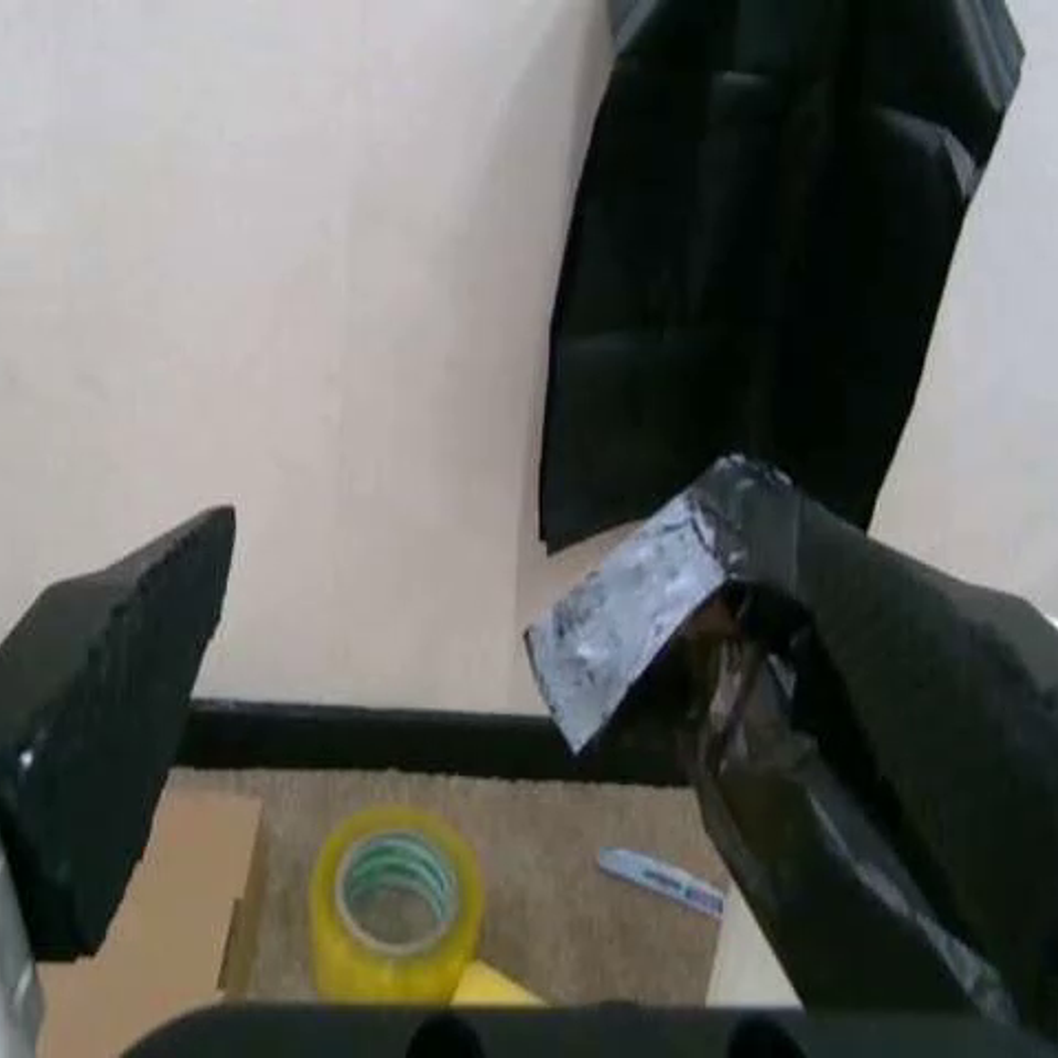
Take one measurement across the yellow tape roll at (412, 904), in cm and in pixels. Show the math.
Physical size ~ 12.1 cm
Edges: (309, 904), (481, 904)
Size in pixels = 481 - 309 = 172 px
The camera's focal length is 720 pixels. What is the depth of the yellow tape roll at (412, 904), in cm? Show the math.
Depth = focal length * physical size / size in pixels = 720 * 12.1 / 172 = 50.7 cm
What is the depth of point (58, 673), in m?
0.080
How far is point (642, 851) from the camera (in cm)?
61.6
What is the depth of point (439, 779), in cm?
64.1
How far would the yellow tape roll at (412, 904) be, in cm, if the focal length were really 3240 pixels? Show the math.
Depth = focal length * physical size / size in pixels = 3240 * 12.1 / 172 = 227.9 cm
